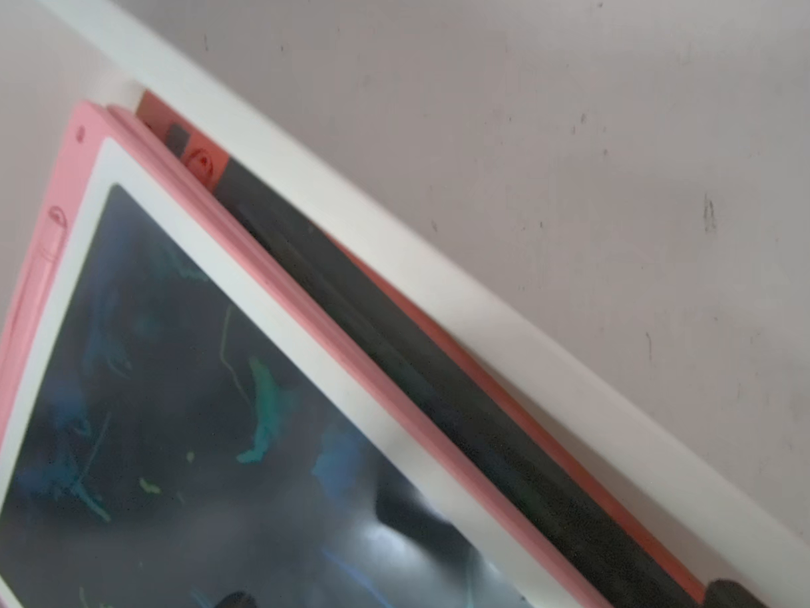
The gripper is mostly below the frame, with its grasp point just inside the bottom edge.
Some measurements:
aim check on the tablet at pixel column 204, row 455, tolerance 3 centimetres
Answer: No
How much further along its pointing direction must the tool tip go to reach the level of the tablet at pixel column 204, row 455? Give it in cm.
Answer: About 4.7 centimetres
